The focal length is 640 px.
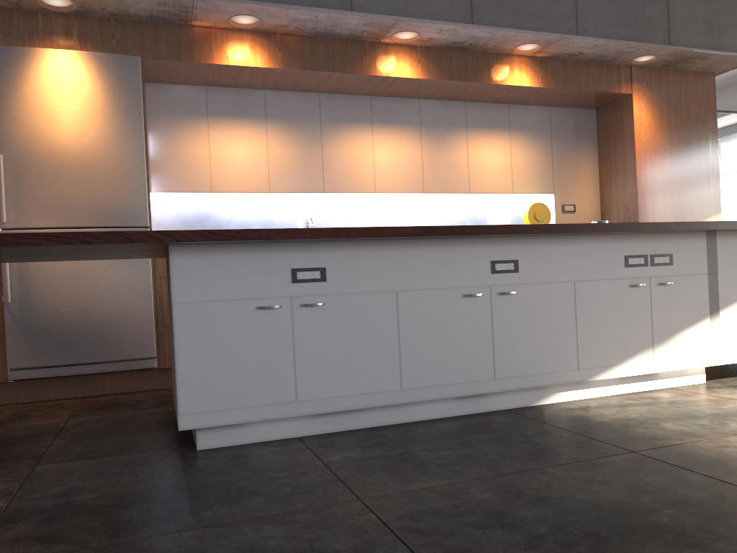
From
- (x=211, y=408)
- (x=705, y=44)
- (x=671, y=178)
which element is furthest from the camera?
(x=671, y=178)

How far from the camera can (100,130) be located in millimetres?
4514

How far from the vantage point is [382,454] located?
2599 mm

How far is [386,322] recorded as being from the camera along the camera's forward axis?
121 inches

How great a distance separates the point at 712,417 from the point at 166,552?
243 centimetres

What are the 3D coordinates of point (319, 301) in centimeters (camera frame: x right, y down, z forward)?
(-35, 5, 297)

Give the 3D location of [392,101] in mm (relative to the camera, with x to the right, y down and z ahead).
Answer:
(-30, -1758, 5944)

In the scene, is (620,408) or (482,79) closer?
(620,408)

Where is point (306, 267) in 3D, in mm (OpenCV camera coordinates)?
(-410, -106, 2947)

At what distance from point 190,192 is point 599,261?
341 centimetres

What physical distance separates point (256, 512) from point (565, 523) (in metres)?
0.94

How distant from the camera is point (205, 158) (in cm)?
535

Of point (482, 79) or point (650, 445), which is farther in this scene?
point (482, 79)

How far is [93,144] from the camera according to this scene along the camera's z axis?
4492 mm

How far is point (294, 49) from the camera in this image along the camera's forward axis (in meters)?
5.07

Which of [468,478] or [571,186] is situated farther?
[571,186]

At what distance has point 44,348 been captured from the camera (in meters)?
4.38

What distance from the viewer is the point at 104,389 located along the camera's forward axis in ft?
15.1

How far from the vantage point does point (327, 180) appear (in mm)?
5715

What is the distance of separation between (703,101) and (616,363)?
4.26 metres

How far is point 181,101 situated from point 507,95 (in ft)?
9.72

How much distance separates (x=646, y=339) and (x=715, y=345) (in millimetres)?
520

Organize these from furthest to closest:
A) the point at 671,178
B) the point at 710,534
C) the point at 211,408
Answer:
the point at 671,178 > the point at 211,408 > the point at 710,534
